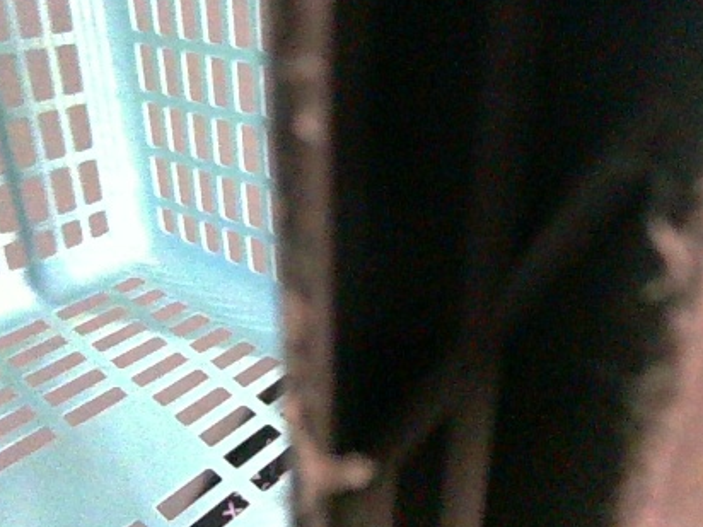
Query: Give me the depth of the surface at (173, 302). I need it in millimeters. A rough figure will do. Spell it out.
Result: Three hundred thirty-one millimetres.
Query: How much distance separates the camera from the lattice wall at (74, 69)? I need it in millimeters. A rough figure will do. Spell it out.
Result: Three hundred ten millimetres.
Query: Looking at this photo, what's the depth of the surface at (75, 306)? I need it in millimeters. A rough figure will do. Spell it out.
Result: Three hundred twenty-nine millimetres.
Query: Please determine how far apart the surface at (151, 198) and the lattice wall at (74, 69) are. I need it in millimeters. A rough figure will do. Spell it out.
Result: Seventy millimetres.
